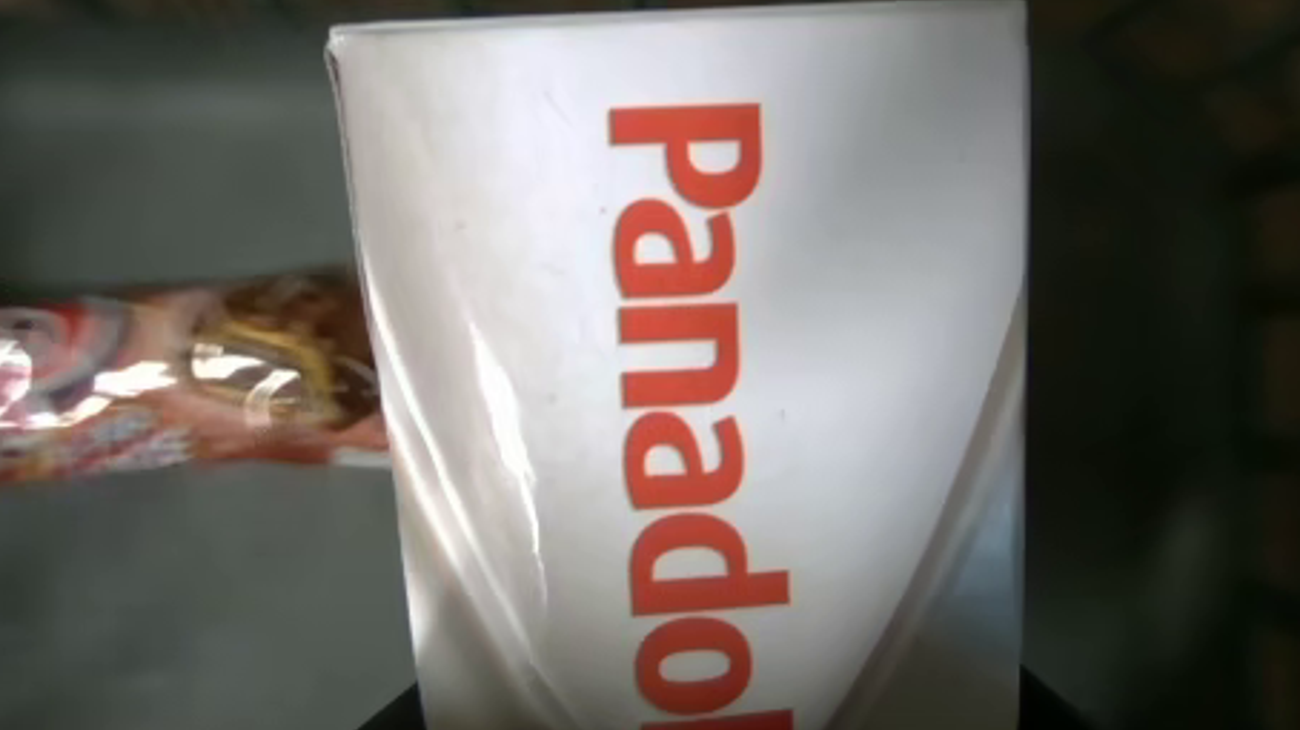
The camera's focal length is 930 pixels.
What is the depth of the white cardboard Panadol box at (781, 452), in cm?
6.9
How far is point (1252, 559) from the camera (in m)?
0.221
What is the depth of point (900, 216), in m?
0.067
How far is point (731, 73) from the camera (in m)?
0.065
